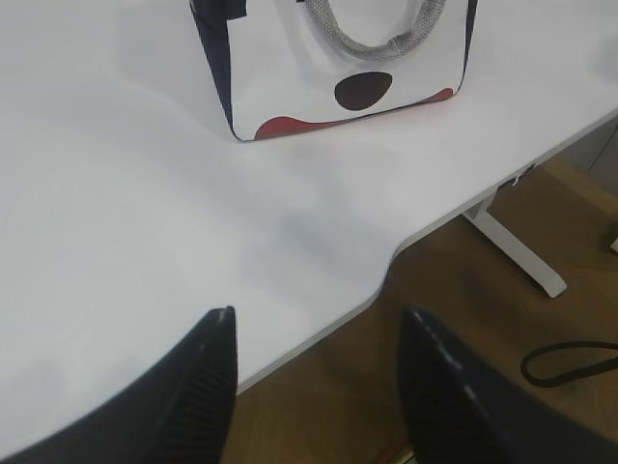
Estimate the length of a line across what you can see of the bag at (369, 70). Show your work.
Physical size ≈ 25.1 cm
Edges: (211, 70), (464, 70)
Apparent size = 464 - 211 = 253 px
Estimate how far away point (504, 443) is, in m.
0.065
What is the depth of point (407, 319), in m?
0.111
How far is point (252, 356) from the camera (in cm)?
33.9
